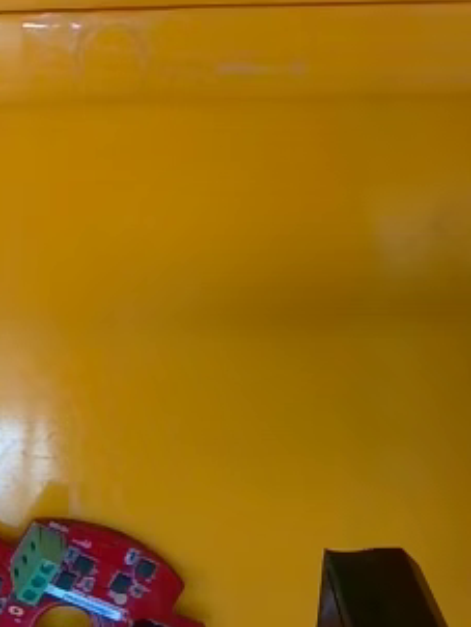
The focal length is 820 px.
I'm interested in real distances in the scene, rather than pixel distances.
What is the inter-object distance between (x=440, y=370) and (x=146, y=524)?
3.94 inches

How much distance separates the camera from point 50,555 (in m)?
0.250

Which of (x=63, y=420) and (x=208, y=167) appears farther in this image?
(x=63, y=420)

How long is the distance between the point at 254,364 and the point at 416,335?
4.7 cm

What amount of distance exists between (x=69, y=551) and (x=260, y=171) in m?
0.131

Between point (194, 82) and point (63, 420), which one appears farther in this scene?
point (63, 420)

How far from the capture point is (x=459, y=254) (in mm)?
230

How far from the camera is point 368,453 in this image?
0.259m

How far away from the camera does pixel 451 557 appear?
28.5cm

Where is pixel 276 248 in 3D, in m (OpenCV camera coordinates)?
(0.011, -0.018, 0.221)

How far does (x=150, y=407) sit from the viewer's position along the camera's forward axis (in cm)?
23.9

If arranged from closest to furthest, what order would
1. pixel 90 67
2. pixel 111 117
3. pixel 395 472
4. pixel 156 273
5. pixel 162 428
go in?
1. pixel 90 67
2. pixel 111 117
3. pixel 156 273
4. pixel 162 428
5. pixel 395 472

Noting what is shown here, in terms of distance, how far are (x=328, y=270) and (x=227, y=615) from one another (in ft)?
0.414

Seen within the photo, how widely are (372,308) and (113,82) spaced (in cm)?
12.5

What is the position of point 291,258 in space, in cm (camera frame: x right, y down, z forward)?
(1.5, -1.5, 22.3)

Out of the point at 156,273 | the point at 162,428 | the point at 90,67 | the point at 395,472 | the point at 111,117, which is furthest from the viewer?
the point at 395,472

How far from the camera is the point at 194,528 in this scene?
26.3 centimetres

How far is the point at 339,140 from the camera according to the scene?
208mm

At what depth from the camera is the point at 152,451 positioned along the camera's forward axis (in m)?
0.247

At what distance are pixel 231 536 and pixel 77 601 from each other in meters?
0.051

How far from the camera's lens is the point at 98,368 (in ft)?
0.756

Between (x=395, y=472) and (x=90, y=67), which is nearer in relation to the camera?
(x=90, y=67)

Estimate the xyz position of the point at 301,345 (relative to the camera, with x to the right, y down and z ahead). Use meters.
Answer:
(0.018, 0.008, 0.237)
